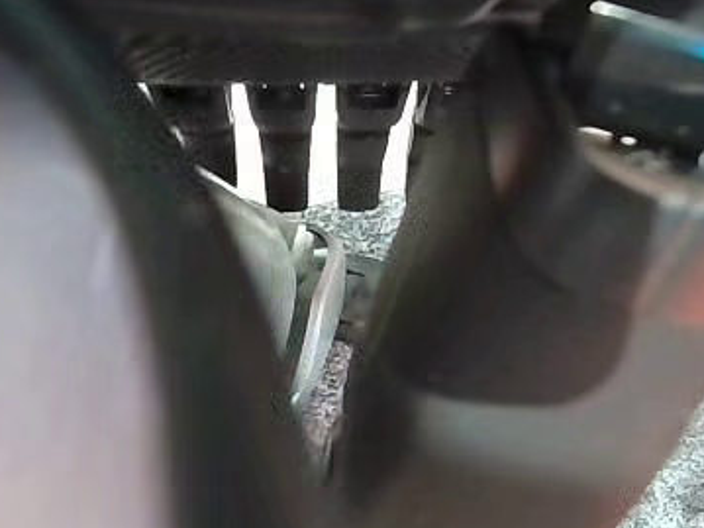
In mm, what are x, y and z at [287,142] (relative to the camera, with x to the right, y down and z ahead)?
(-17, -32, 155)

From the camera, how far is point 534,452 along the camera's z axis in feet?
0.22

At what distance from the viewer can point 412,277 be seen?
7.0 cm

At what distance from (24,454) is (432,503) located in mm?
47

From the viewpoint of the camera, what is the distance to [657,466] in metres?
0.07

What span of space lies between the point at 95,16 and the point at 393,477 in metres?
0.06

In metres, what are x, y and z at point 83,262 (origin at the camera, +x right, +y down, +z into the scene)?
(-0.028, 0.000, 0.061)

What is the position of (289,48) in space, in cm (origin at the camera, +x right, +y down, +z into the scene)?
(-0.8, -2.7, 7.3)

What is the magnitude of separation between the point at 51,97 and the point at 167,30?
0.054 ft

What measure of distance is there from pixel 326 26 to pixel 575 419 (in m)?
0.05

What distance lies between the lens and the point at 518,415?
65mm

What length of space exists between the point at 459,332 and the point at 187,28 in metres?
0.05

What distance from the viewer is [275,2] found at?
6.0 cm

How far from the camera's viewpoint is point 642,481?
0.07 m

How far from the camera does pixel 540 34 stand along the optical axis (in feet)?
0.20

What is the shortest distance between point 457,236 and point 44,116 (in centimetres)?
4.4

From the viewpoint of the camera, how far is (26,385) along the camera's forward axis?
0.205 ft

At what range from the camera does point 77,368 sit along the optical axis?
0.06 m
